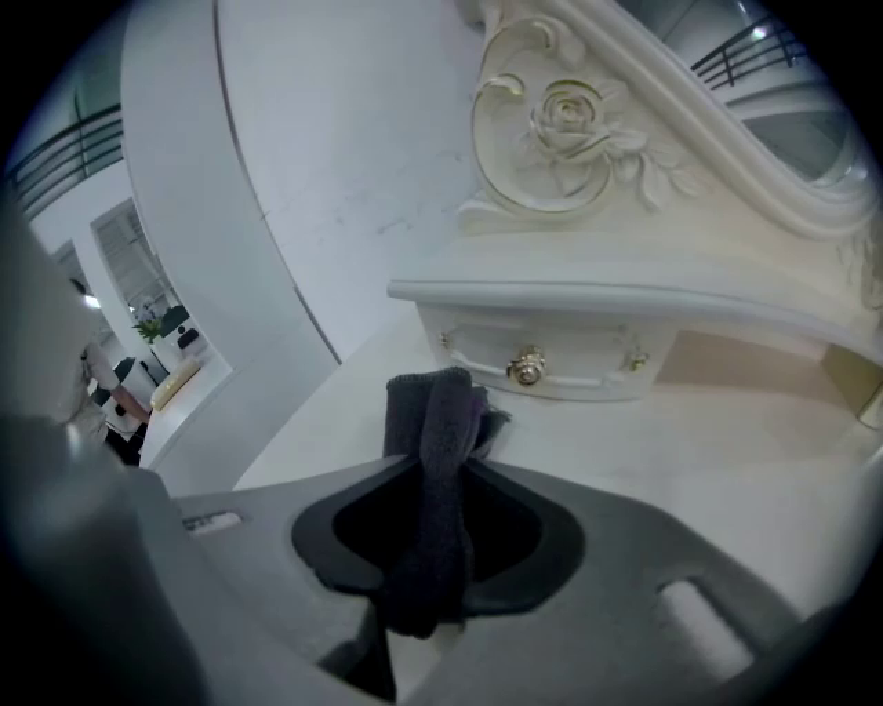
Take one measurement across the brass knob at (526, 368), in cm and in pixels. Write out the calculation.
Physical span ~ 2.1 cm
Opposite edges: (516, 381), (541, 352)
Apparent span = sqrt((541 - 516)**2 + (381 - 352)**2) = 38 px
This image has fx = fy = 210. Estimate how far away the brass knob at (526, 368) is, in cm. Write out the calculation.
Depth = focal length * physical span / apparent span = 210 * 2.1 / 38 = 11.6 cm
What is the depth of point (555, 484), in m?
0.069
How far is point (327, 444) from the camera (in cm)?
15.7
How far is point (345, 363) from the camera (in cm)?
24.6
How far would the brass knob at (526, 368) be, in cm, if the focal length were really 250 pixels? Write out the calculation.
Depth = focal length * physical span / apparent span = 250 * 2.1 / 38 = 13.8 cm
